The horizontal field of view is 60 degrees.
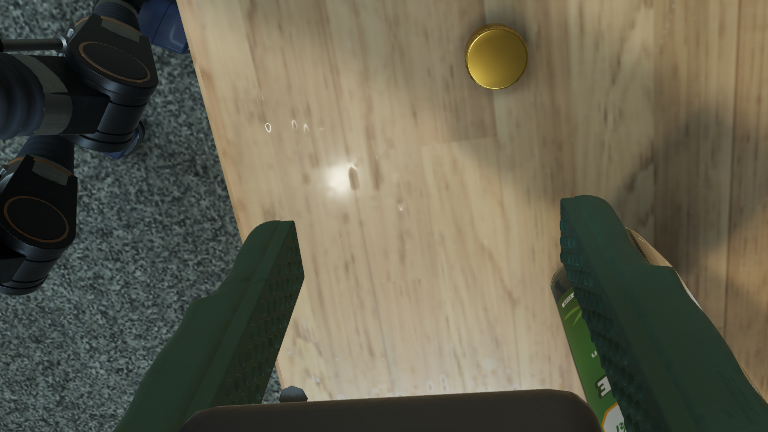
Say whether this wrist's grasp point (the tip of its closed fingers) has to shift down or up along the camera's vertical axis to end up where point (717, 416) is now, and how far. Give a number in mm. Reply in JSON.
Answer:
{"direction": "down", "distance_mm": 20}

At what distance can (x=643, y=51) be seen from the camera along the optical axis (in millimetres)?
348

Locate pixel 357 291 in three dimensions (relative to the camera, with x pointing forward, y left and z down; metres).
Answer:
(0.418, 0.017, 0.047)

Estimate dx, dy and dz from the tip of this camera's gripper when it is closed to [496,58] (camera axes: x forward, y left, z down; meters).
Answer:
(0.167, -0.045, -0.084)

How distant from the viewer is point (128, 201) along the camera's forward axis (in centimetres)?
141.8

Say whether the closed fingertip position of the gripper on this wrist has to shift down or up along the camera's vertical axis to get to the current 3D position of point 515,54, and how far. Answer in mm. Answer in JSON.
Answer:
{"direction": "up", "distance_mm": 86}

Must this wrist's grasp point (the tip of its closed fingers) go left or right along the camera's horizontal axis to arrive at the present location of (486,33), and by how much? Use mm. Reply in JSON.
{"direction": "right", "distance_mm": 40}

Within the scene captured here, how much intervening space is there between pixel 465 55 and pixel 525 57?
0.030 meters

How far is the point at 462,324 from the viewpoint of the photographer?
0.422 meters

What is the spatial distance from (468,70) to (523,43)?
0.097 feet

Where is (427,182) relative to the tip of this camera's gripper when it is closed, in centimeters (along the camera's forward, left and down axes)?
(21.7, -1.4, -2.5)

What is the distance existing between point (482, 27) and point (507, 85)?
3.2 cm

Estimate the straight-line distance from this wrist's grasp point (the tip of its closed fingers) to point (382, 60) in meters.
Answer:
0.211

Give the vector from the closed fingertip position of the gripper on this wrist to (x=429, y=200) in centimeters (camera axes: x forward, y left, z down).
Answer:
(22.1, -1.6, -1.5)

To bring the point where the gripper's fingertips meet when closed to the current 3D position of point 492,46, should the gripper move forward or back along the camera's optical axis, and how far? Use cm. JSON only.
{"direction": "forward", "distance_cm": 16.4}

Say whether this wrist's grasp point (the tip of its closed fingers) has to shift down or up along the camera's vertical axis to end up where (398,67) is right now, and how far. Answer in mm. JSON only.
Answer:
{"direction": "up", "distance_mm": 86}

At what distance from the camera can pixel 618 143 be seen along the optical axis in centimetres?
36.9

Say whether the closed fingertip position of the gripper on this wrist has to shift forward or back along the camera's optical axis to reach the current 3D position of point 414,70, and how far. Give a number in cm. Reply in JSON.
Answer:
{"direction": "forward", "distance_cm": 19.2}

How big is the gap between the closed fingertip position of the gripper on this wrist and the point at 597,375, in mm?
173

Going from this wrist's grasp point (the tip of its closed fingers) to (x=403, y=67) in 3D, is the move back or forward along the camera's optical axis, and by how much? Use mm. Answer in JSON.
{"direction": "forward", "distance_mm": 191}
